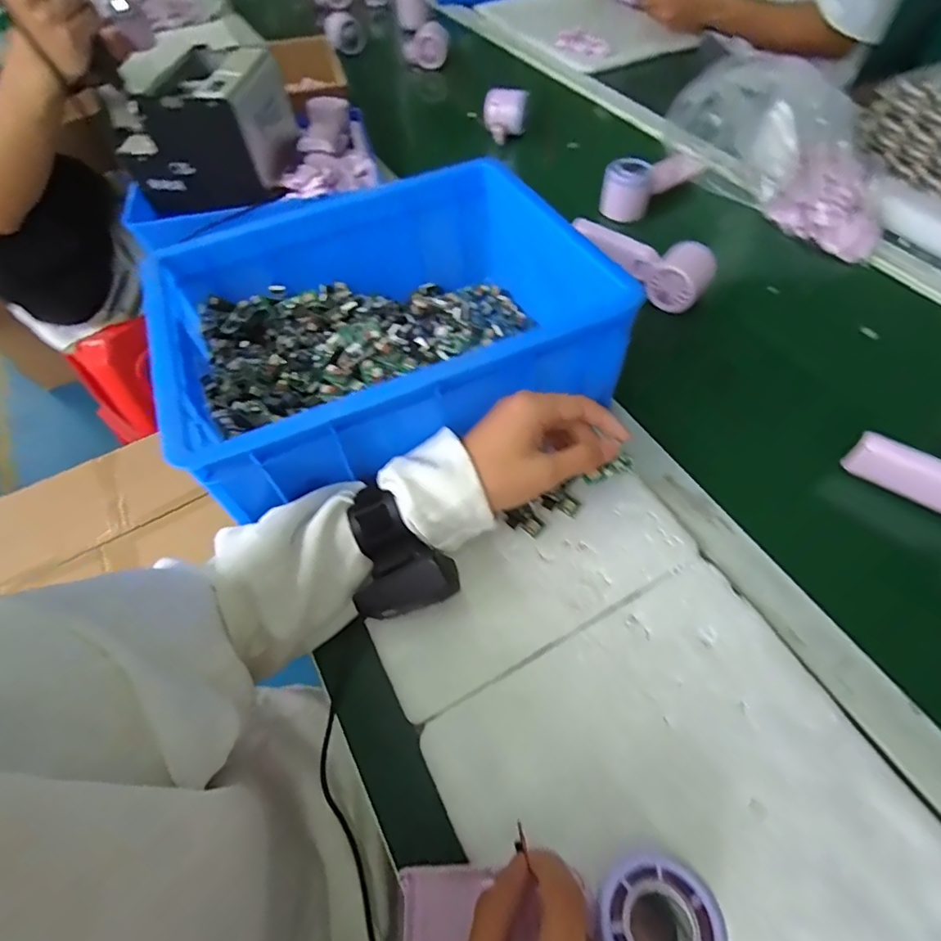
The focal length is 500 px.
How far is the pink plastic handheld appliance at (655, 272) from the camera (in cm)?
55.9
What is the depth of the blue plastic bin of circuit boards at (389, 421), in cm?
43.6
